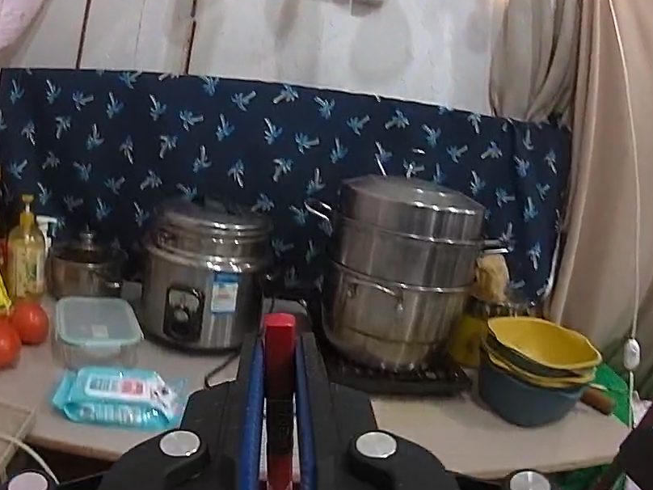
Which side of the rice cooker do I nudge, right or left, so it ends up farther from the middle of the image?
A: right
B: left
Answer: A: right
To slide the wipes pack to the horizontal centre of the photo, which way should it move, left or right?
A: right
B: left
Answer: A: right
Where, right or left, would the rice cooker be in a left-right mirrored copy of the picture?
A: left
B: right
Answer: B: right
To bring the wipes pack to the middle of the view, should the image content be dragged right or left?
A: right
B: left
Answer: A: right
